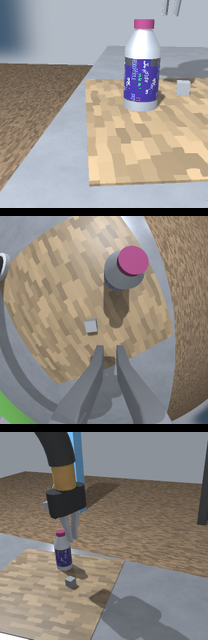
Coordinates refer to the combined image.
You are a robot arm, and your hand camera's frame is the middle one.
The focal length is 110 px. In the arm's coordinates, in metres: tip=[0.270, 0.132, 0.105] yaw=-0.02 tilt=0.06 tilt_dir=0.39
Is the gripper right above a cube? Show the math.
Cube: at (91, 325)
Spot straight below the gripper: (106, 319)
Error right in the image ≈ -0.032 m
Error up in the image ≈ -0.007 m
Image right, in the arm's axes = (cos(yaw), sin(yaw)) = (cos(-0.02), sin(-0.02)) = (1.000, -0.020)
Image up, in the arm's axes = (-sin(yaw), cos(yaw)) = (0.020, 1.000)
Move = error right * image right + error up * image up = -0.032 * (1.000, -0.020) + (-0.007) * (0.020, 1.000) = (-0.032, -0.006) m
Target = tip + move = (0.270, 0.132) + (-0.032, -0.006) = (0.238, 0.126) m
Distance to move = sqrt((-0.032)^2 + (-0.006)^2) = 0.033 m
Lined up (within 0.02 m)? 0.033 >= 0.02, so no
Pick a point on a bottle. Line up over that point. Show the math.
Bottle: at (129, 265)
Spot straight below the gripper: (106, 319)
Error right in the image ≈ 0.018 m
Error up in the image ≈ 0.084 m
Image right, in the arm's axes = (cos(yaw), sin(yaw)) = (cos(-0.02), sin(-0.02)) = (1.000, -0.020)
Image up, in the arm's axes = (-sin(yaw), cos(yaw)) = (0.020, 1.000)
Move = error right * image right + error up * image up = 0.018 * (1.000, -0.020) + 0.084 * (0.020, 1.000) = (0.020, 0.084) m
Target = tip + move = (0.270, 0.132) + (0.020, 0.084) = (0.290, 0.216) m
Distance to move = sqrt(0.020^2 + 0.084^2) = 0.086 m
Lined up to begin with (within 0.02 m)? 0.086 >= 0.02, so no
